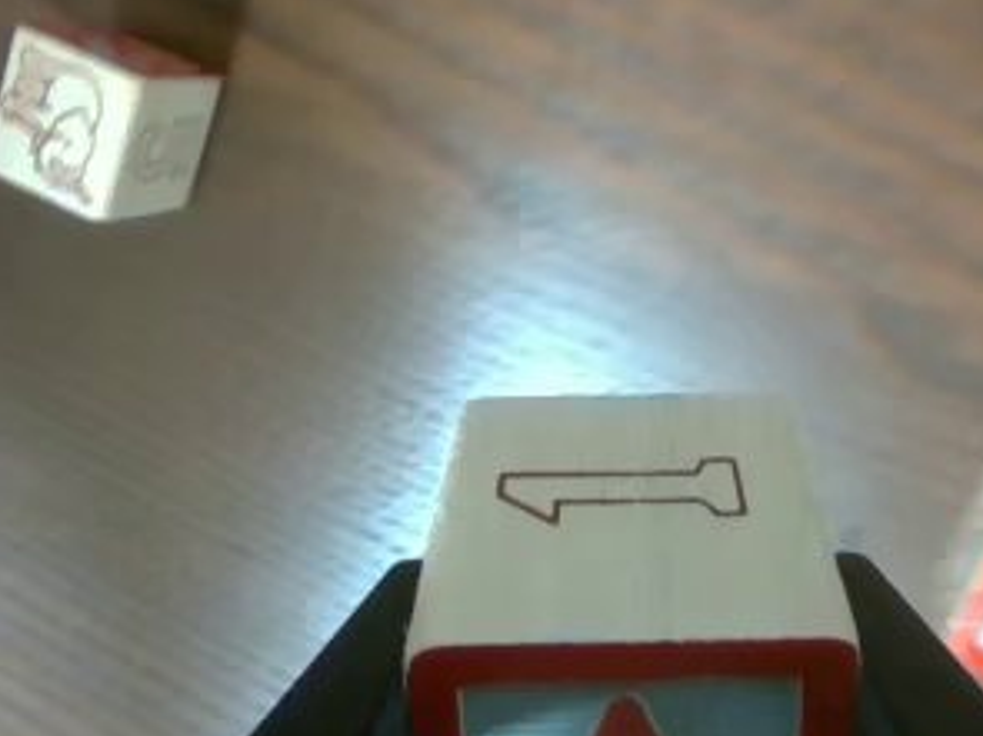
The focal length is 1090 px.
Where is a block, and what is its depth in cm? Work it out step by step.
Location: (631, 641)
Edges: (411, 624), (851, 624)
Size in the image = 851 - 411 = 440 px
Actual size ~ 3.0 cm
Distance from the camera = focal length * actual size / size in the image = 1090 * 3.0 / 440 = 7.4 cm
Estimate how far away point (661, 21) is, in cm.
20.9
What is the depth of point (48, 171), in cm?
21.1
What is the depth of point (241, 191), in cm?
23.6
